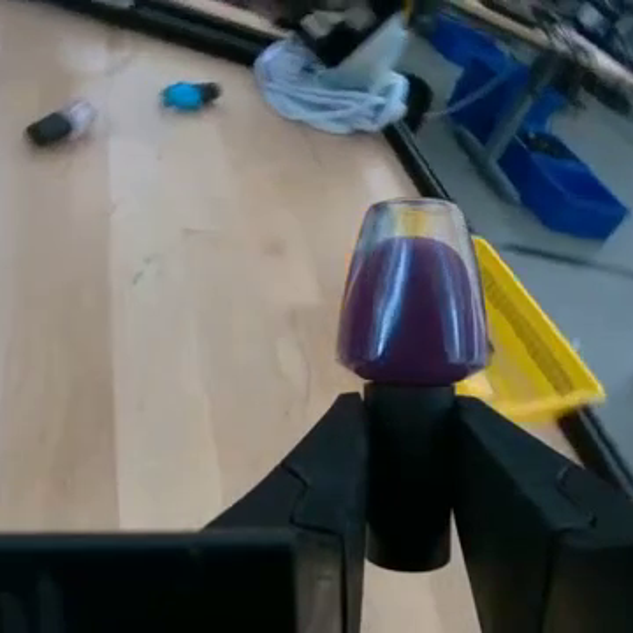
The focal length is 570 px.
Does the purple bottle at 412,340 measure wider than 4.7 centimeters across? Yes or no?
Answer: no
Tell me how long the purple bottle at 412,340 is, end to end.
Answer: 3.2 centimeters
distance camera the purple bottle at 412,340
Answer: 9.0 centimeters
